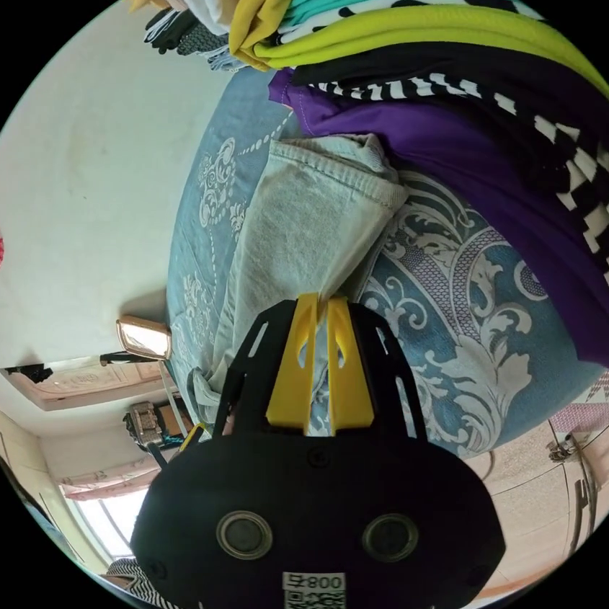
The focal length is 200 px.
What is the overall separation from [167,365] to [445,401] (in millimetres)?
2077

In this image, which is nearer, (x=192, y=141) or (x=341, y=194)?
(x=341, y=194)

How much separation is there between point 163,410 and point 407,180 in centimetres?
402.2

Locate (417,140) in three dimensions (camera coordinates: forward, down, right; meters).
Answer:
(0.110, -0.128, 0.085)

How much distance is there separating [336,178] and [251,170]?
261 millimetres

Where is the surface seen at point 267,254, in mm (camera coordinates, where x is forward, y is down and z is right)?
(295, -75, -57)

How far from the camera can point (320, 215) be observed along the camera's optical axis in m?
0.236

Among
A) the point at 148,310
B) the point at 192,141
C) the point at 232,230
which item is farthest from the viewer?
the point at 148,310

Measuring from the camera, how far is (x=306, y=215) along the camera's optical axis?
249 mm

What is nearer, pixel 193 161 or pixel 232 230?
pixel 232 230

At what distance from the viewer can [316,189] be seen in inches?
9.15

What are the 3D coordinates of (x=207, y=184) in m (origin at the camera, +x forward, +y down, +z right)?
(0.577, -0.403, -0.337)

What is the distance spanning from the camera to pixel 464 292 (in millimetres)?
143

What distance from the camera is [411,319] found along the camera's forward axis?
184mm

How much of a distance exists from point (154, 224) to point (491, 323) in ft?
4.275

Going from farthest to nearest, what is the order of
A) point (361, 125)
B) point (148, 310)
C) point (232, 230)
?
1. point (148, 310)
2. point (232, 230)
3. point (361, 125)

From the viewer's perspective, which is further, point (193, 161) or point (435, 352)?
point (193, 161)

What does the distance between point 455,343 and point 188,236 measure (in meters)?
0.922

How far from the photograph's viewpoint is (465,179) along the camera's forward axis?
0.098m

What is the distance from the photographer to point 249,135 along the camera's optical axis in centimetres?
37.7

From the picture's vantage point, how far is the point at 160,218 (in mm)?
874

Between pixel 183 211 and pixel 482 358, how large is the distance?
1098mm

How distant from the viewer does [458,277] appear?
0.481ft
